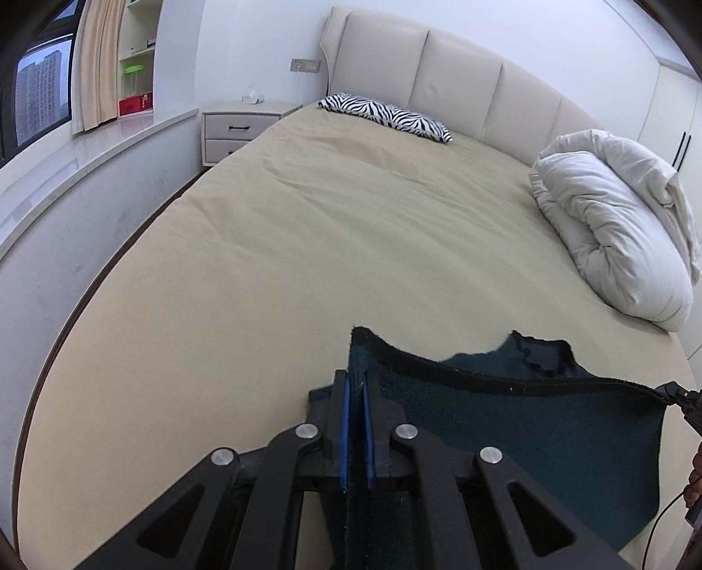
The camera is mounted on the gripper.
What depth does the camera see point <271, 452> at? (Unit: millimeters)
64 millimeters
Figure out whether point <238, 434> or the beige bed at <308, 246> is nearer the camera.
Point <238, 434>
